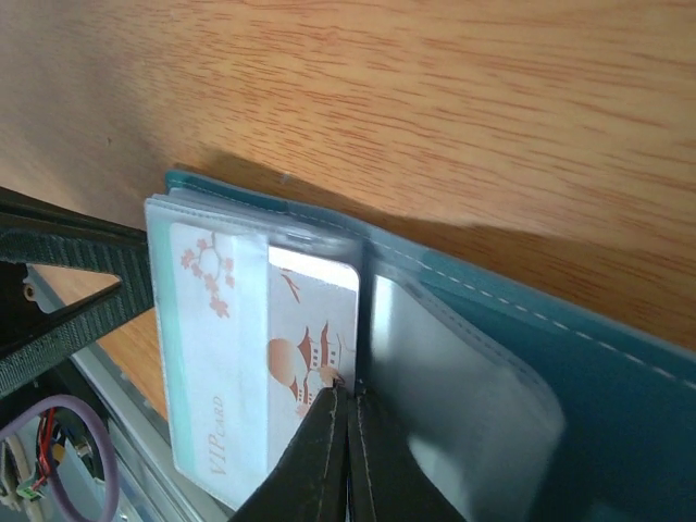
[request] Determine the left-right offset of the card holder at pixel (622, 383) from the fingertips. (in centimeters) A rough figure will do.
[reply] Right by 4 centimeters.
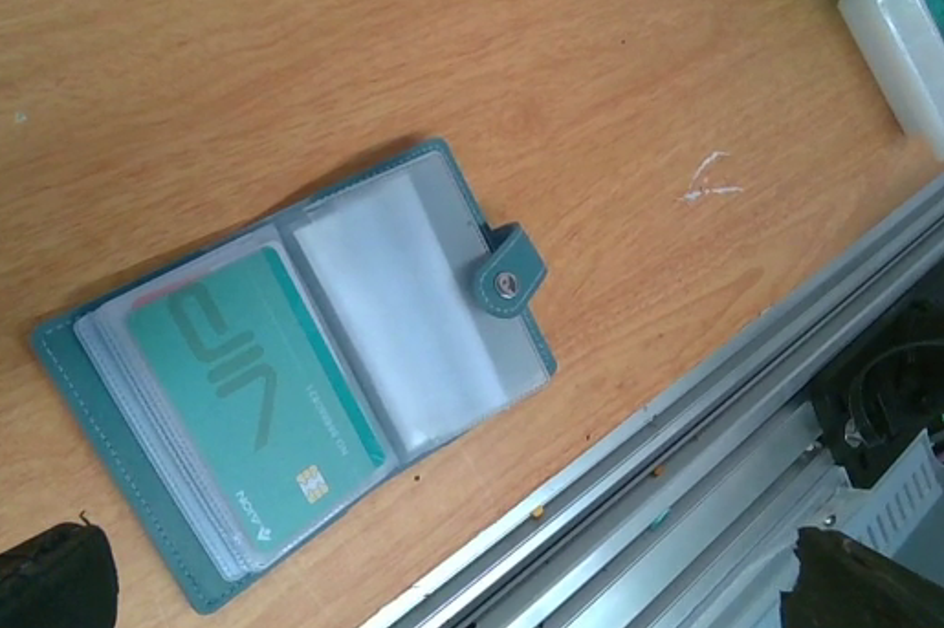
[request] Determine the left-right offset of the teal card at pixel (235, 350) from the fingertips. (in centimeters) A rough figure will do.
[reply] Left by 7 centimeters.
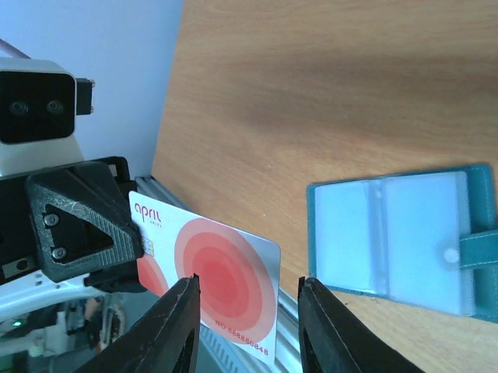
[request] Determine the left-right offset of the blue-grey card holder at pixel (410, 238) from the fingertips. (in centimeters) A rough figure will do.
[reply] Right by 12 centimeters.
